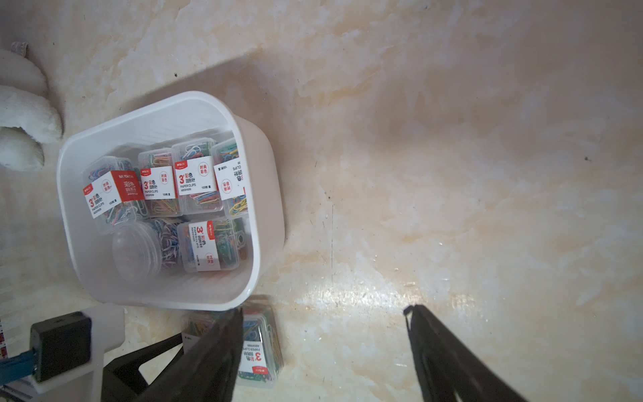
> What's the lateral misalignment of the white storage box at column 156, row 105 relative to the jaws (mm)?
Left: 140mm.
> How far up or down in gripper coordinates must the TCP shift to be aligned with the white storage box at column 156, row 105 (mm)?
Up: 69mm.
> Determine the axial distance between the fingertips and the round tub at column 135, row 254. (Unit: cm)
11.7cm.
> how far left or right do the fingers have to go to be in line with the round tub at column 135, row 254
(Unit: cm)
Left: 19.4cm.
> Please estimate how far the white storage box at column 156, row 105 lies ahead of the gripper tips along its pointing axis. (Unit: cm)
13.4cm.
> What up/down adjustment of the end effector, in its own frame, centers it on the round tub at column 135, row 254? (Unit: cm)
Down: 6.3cm.
